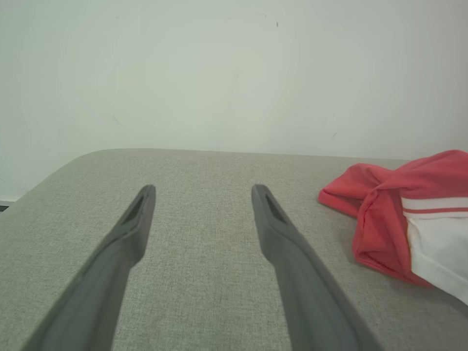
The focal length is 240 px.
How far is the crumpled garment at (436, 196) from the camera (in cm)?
21.4
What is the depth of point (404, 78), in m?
0.53
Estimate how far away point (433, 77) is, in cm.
52.1
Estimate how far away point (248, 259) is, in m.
0.23
